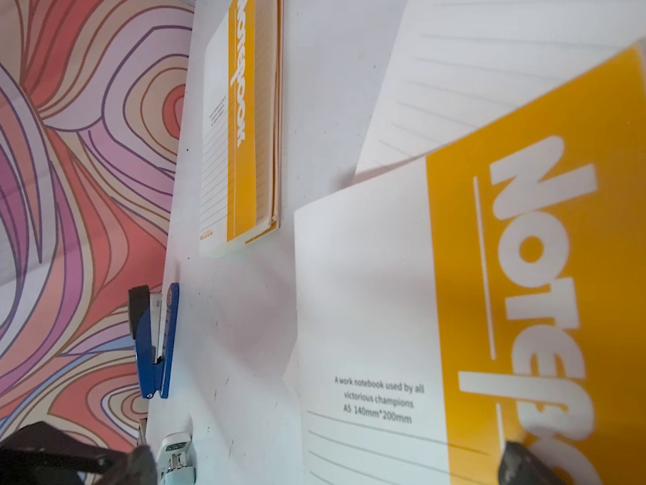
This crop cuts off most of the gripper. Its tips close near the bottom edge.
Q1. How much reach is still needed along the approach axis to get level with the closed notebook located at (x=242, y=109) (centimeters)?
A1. 24.7cm

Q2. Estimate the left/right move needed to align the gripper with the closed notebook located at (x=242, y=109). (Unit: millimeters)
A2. 77mm to the left

